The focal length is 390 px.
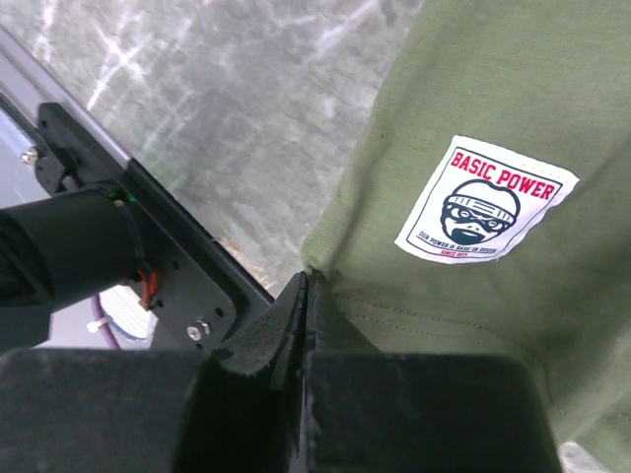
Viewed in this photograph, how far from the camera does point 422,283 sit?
15.4cm

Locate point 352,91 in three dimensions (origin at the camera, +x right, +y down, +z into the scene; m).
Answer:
(0.012, -0.057, 0.153)

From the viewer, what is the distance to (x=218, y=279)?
22.2 centimetres

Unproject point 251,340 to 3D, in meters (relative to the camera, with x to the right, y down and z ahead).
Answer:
(-0.016, 0.023, 0.084)

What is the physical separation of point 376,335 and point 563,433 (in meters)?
0.076

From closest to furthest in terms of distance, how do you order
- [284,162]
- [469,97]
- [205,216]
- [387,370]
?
[387,370]
[469,97]
[284,162]
[205,216]

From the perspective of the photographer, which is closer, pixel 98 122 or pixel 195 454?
pixel 195 454

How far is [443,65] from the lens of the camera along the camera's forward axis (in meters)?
0.126

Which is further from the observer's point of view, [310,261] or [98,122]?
[98,122]

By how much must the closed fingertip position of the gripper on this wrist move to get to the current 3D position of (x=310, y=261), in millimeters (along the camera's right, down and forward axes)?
(0, -8, 2)

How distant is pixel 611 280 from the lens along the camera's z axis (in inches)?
4.86

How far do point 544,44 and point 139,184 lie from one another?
224mm

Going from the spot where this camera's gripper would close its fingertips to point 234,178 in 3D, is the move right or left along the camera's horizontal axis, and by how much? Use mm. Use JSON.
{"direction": "left", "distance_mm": 41}

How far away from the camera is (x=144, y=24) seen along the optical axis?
0.201m

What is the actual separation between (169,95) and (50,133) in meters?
0.117

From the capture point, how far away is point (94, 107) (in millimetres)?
246

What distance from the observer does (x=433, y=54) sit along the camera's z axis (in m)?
0.126

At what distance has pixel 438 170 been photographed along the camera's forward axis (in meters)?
0.134

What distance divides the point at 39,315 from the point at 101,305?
0.140 meters

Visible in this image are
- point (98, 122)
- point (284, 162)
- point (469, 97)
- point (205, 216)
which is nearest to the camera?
point (469, 97)

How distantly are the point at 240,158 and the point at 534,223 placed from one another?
13.5cm

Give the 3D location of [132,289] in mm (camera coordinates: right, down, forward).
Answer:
(-129, 37, 261)

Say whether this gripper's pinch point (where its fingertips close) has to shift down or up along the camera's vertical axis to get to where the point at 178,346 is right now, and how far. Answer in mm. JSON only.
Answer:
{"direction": "down", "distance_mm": 60}

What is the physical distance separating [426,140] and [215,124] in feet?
0.370

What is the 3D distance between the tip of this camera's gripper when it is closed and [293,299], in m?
0.036

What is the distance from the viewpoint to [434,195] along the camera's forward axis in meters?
0.136

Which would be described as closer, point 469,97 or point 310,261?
point 469,97
